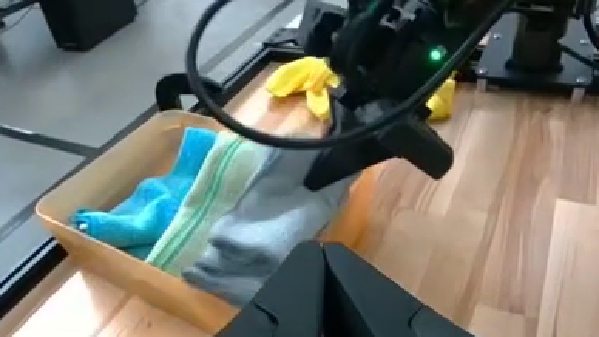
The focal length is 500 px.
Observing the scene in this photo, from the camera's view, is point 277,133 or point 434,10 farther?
point 277,133

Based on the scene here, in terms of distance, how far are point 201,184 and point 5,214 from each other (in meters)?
1.876

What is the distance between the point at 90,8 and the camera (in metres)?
3.200

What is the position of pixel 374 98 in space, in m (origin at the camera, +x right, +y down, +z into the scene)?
(0.049, -0.046, 0.332)

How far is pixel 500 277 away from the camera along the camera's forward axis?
0.399m

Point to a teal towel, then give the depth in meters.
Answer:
(144,207), 0.476 meters

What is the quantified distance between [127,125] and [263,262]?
7.330 feet

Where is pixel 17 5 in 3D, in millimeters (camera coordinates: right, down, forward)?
(-1933, -1117, 3365)

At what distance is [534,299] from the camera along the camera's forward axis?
1.245ft

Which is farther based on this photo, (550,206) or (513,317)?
(550,206)

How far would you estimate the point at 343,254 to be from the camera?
0.320ft

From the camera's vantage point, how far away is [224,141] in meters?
0.474

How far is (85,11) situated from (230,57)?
3.540 feet

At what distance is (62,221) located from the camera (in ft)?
1.513

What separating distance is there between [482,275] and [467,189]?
10.9 cm

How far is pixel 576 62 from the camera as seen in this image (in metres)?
0.604

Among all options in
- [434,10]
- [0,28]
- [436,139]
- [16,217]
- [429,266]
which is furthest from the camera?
[0,28]

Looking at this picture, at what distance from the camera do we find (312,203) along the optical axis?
391 mm
